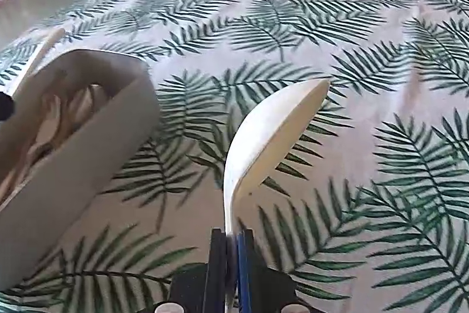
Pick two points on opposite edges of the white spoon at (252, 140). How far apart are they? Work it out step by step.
Actual span ≈ 2.0 cm
Endpoints: (237, 130), (281, 160)
Apparent span = √((281 − 237)² + (160 − 130)²) = 53 px
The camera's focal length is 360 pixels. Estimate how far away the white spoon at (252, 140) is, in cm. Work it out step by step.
Distance = focal length × actual span / apparent span = 360 × 2.0 / 53 = 13.6 cm
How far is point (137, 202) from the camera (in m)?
0.25
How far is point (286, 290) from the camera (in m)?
0.09
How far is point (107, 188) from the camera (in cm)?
26.1
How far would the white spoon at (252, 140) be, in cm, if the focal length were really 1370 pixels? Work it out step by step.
Distance = focal length × actual span / apparent span = 1370 × 2.0 / 53 = 51.7 cm
